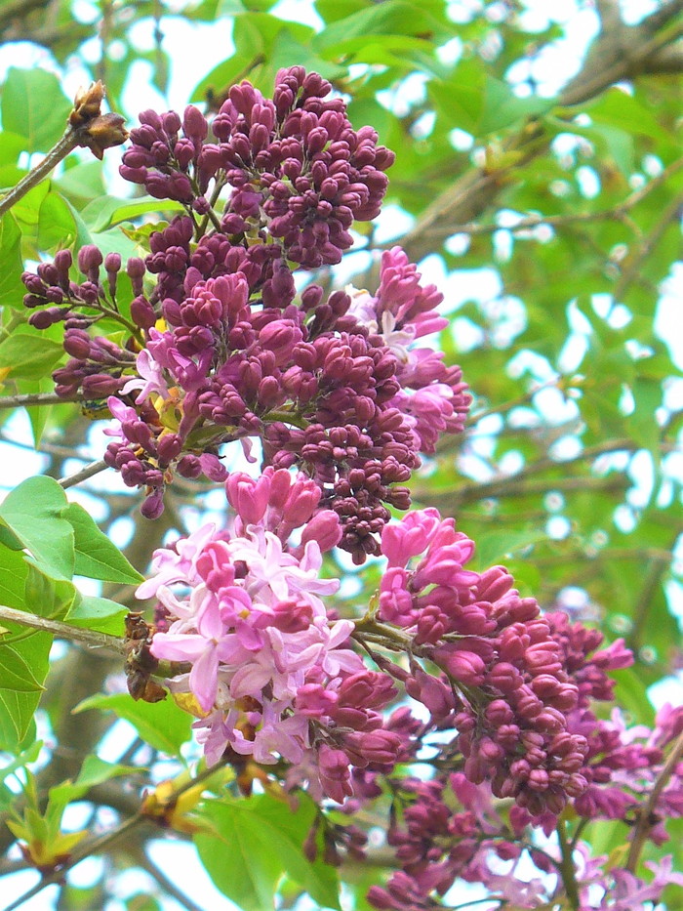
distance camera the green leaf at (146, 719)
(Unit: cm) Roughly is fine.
Approximately 40 cm.

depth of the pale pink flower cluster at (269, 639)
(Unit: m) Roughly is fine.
Roughly 0.28 m from the viewpoint.

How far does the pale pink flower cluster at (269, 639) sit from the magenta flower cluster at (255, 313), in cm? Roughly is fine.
~7 cm

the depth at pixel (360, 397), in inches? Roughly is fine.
12 in, roughly.

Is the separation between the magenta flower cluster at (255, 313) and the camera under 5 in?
no

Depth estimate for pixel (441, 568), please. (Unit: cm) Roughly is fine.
I'd say 30 cm.

